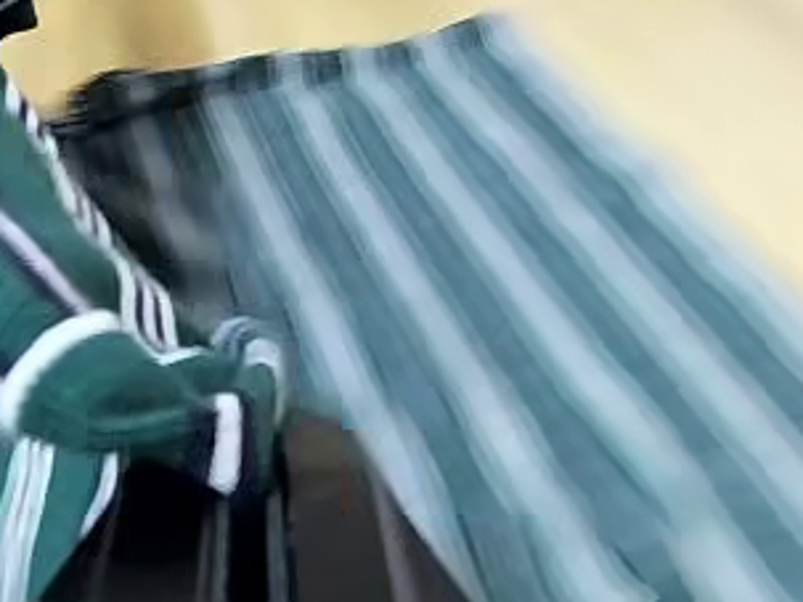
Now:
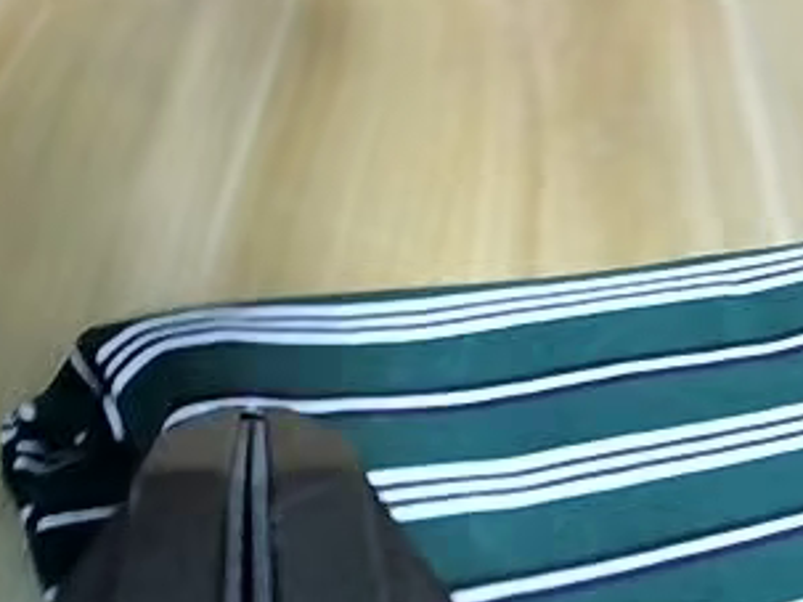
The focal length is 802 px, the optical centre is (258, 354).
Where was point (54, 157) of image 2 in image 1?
out of view
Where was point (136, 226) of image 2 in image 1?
out of view
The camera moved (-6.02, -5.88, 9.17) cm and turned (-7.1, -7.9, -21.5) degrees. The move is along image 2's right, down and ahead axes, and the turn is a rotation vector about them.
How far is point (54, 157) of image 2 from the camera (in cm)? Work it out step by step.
Same point in image 1: out of view, so can't triangulate
Depth by eye: about 19.8 cm
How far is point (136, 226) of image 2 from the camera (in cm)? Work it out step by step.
Same point in image 1: out of view, so can't triangulate
Depth by eye: about 18.8 cm
